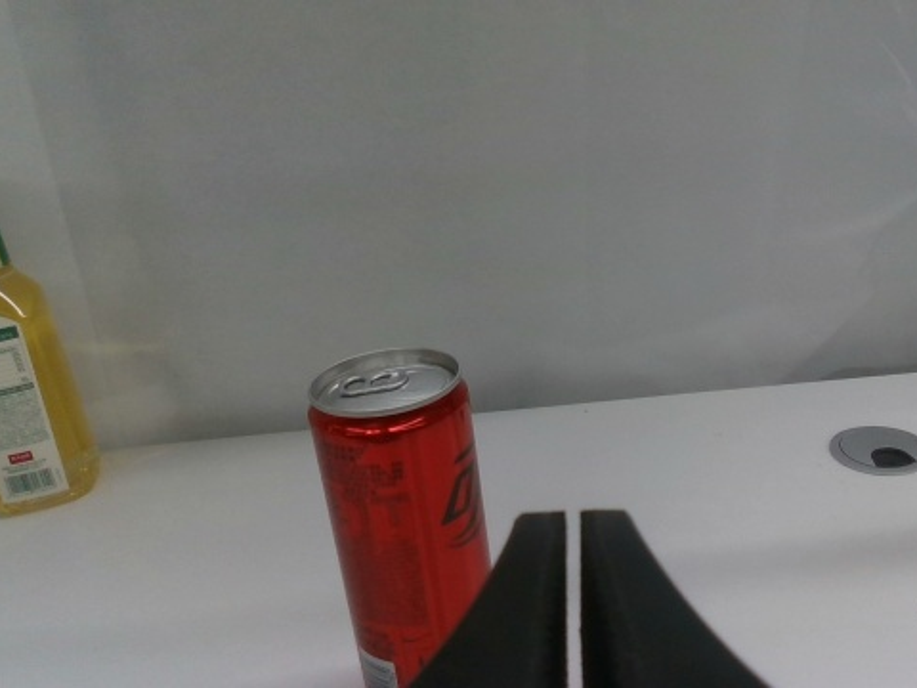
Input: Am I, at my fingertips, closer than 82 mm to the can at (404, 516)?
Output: No.
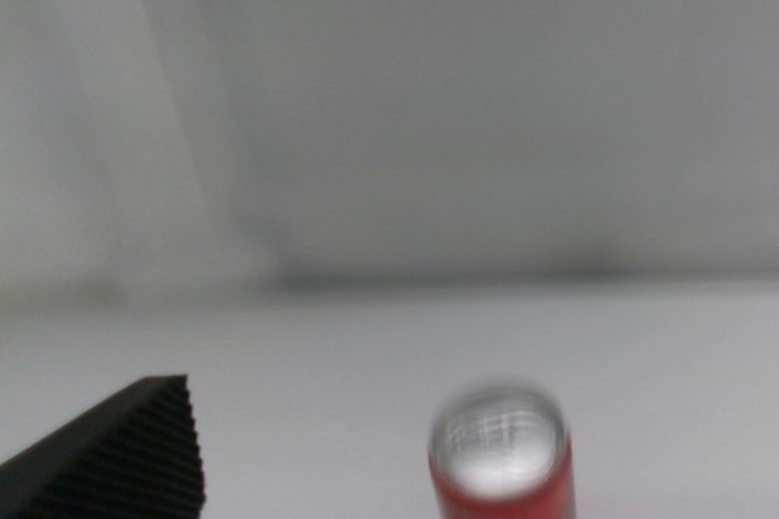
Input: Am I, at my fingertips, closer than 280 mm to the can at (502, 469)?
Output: Yes.
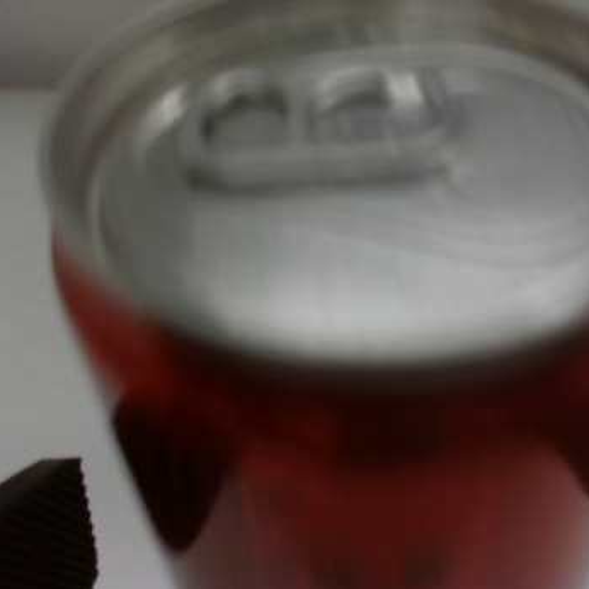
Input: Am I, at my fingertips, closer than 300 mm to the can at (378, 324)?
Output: Yes.
